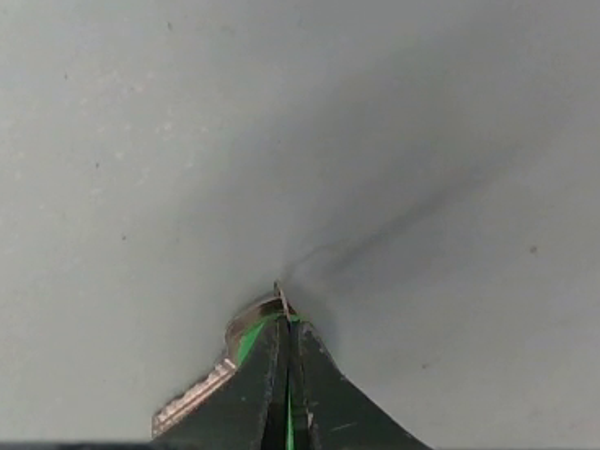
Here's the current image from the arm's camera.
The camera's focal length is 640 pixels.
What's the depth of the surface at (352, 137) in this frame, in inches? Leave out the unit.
6.0
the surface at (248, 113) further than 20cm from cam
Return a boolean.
false
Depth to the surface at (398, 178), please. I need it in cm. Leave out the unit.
15.6
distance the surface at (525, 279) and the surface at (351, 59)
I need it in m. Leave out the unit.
0.072
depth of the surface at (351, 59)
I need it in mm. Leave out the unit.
149
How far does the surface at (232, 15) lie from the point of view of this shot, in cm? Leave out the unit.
14.5
